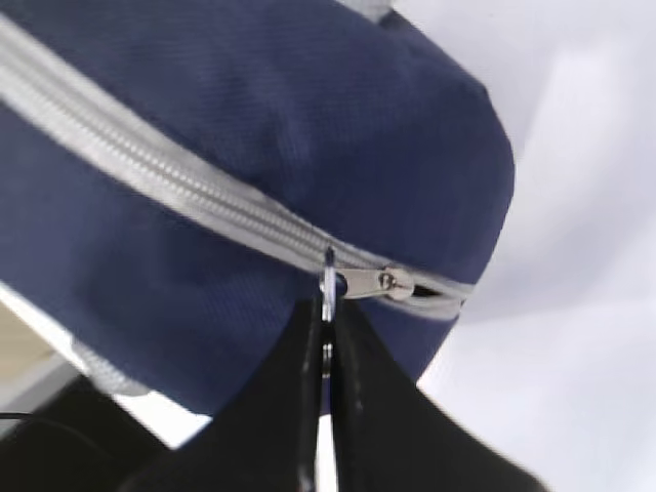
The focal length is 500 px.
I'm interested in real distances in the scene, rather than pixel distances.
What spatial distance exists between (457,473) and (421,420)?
0.045 feet

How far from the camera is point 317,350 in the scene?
0.311 ft

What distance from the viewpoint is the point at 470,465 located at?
6.0cm

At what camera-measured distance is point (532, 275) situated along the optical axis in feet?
0.956

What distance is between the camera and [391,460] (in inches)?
2.40

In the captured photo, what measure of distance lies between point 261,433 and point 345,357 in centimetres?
2.6

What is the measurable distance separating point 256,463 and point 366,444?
0.047 feet

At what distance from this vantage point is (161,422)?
36.2 cm

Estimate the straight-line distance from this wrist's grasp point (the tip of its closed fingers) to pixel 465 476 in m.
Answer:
0.066

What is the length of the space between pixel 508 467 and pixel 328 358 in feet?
0.178

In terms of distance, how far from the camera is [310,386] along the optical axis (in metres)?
0.083

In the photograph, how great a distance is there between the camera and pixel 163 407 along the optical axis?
36.2 centimetres

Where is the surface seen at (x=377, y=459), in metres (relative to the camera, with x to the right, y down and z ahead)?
(0.006, 0.028, 0.061)

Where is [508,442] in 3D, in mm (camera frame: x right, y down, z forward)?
(113, 136, 321)

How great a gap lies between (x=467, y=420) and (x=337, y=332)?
26.1cm

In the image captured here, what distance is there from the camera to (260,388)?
0.262 feet

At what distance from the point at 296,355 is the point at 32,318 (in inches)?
14.05

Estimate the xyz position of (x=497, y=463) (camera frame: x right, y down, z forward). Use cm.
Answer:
(2.0, 2.8, 6.1)

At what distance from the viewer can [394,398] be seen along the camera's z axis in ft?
0.253
